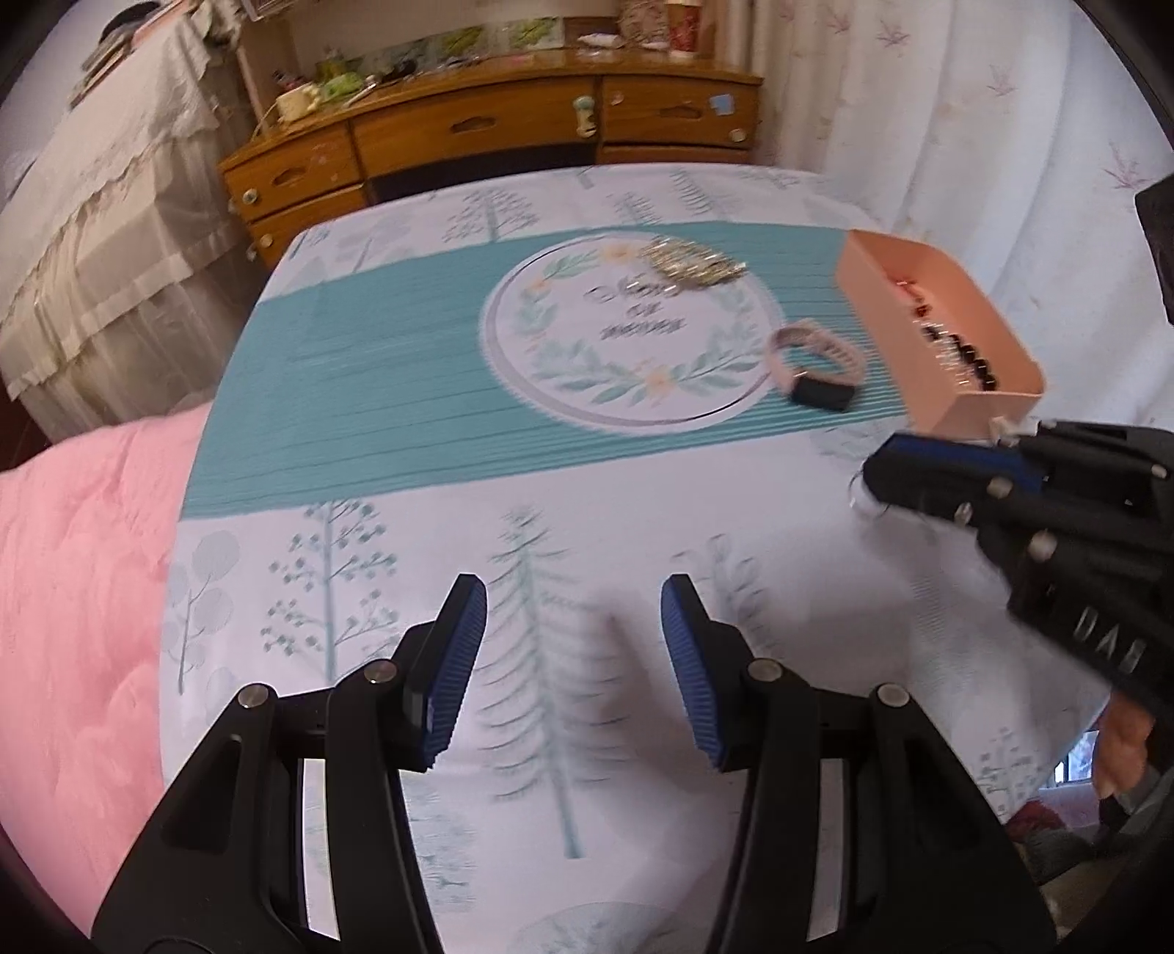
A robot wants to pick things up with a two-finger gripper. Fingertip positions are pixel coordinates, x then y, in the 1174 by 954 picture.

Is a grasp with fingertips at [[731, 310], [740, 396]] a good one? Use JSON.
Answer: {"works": false, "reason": "misses"}

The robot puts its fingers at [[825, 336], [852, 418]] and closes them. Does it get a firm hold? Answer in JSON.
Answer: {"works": true}

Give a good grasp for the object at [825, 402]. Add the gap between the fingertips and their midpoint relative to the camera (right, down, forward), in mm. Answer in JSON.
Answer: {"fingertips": [[754, 337], [871, 402]], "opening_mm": 86, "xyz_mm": [146, -57, 245]}

